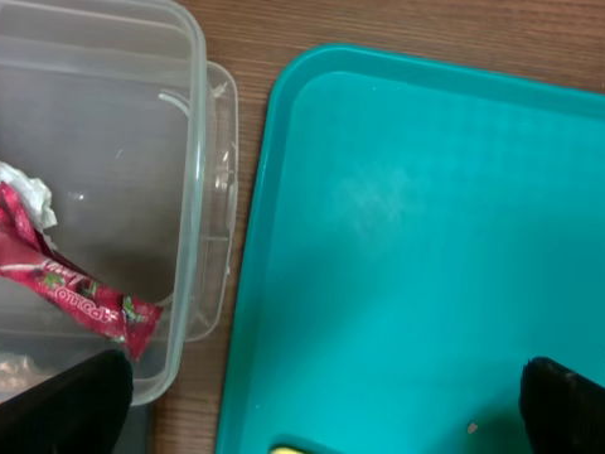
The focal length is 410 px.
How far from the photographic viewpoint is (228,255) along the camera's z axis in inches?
11.42

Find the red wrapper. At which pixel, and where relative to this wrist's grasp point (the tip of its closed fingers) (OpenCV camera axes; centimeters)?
(43,270), offset (-14.2, -1.1, 13.0)

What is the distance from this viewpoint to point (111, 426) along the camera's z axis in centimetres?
9.0

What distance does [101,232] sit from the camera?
0.947ft

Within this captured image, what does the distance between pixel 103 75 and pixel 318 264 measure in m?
0.195

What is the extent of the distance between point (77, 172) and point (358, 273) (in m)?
0.206

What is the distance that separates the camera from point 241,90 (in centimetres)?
29.0

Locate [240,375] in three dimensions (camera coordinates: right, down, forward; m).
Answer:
(-0.043, 0.104, 0.290)

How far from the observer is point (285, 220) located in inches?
11.48

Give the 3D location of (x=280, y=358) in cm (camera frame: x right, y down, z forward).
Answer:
(-1.5, 9.4, 29.4)

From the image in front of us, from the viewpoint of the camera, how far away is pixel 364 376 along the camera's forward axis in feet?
0.971

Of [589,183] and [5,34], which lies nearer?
[5,34]

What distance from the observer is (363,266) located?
0.294m

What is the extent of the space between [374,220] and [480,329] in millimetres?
115

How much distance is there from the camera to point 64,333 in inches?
11.32

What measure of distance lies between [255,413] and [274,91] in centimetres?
22.6
